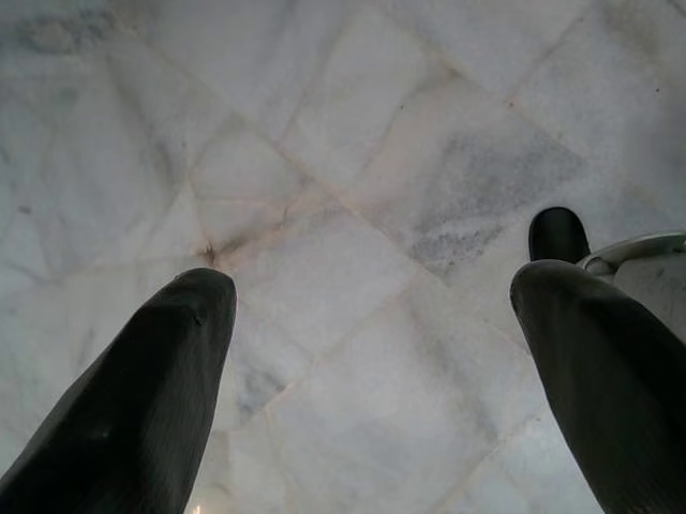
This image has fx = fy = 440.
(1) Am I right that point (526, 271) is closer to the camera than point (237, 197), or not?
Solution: yes
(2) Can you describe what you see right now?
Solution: My two dark gripper fingers are over a pale floor with grey patches and thin lines, and at the right there is a small black rounded object next to a curved metallic-looking edge.
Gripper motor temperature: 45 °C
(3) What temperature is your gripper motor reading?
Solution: My gripper motor is reading 45 °C.
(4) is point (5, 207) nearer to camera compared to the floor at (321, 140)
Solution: no
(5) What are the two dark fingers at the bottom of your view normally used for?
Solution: They are used for gripping and holding objects.
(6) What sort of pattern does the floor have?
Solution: Marble-like grey patches and veins
